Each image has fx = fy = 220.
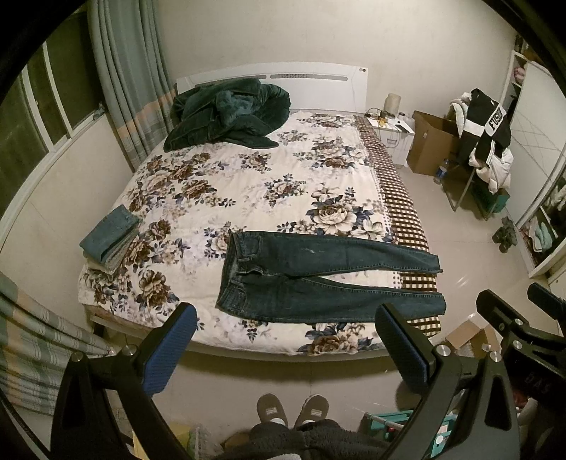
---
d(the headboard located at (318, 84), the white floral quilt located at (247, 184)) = 4 ft
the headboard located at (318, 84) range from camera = 5 ft
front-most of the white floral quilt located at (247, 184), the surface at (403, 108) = the white floral quilt located at (247, 184)
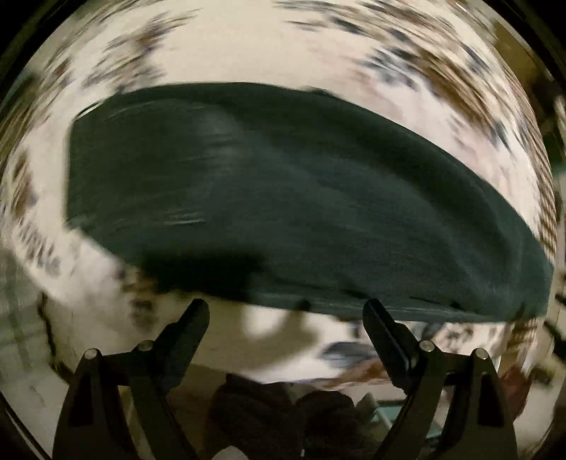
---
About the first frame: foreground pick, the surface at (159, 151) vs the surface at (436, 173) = the surface at (159, 151)
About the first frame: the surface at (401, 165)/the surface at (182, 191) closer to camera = the surface at (182, 191)
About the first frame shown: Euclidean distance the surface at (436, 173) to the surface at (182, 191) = 8 ft
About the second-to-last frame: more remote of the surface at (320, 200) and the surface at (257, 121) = the surface at (257, 121)
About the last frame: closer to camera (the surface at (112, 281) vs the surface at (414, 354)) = the surface at (414, 354)
